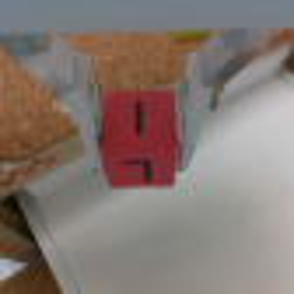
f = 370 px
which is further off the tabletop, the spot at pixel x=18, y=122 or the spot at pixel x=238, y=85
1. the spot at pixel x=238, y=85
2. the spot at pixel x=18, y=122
2

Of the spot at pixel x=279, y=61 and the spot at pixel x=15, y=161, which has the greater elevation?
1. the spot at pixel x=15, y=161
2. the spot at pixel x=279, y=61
1

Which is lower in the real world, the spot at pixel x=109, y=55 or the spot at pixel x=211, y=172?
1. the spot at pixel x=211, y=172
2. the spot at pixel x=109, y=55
1

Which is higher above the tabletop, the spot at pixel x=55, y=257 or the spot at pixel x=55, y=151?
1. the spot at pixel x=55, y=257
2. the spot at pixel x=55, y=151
2

